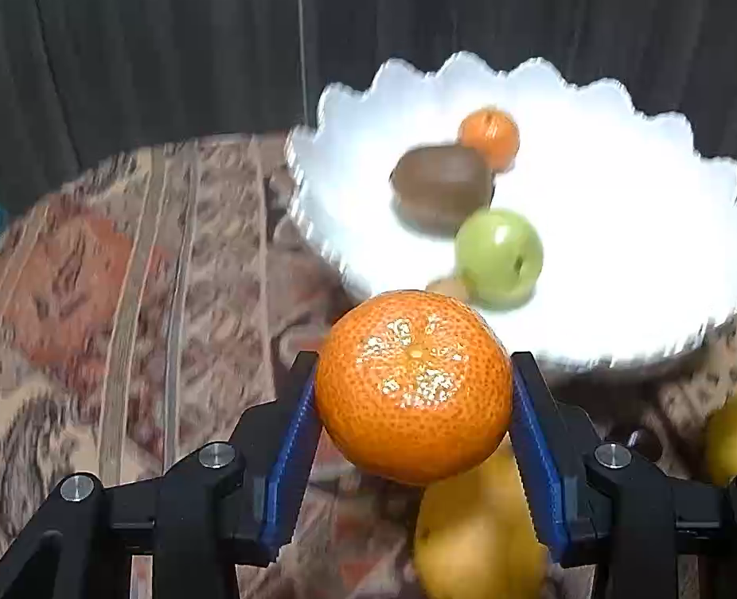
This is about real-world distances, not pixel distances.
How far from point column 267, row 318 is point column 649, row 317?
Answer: approx. 21.4 centimeters
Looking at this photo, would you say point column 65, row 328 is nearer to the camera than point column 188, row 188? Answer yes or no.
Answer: yes
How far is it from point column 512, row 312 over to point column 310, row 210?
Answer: approx. 11.9 centimeters
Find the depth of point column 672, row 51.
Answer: approx. 45.4 centimeters
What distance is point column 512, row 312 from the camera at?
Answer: approx. 25.6 centimeters
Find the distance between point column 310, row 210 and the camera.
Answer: approx. 23.5 centimeters
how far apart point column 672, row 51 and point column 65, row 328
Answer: approx. 66.5 centimeters
